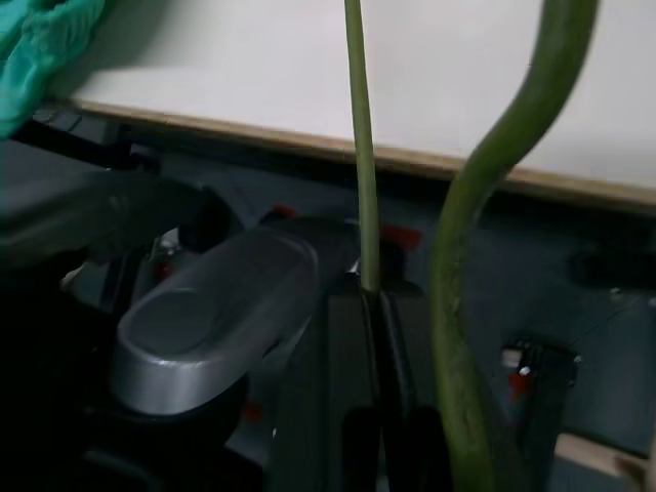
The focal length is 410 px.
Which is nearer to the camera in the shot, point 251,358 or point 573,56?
point 573,56

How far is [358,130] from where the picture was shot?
92 mm

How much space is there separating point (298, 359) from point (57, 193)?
42.9 cm

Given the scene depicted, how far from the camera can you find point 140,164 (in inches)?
38.25

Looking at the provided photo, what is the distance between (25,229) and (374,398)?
40.1 cm

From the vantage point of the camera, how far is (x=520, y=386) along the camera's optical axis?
2.238 ft

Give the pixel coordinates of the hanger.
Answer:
(360,155)

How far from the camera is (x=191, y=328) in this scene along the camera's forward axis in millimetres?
241

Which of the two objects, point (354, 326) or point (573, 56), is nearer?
point (573, 56)

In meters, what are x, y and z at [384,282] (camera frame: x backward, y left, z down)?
(-0.084, -0.013, 0.008)

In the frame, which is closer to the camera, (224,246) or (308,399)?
(308,399)

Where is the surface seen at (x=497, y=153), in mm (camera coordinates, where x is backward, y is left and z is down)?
(-52, -23, -12)

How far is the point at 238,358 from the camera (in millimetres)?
249

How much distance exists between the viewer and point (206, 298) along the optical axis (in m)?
0.26

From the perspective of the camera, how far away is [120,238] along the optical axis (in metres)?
0.46

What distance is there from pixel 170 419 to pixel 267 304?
0.09 meters

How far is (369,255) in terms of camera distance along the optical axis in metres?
0.09

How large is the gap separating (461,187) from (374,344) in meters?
0.03
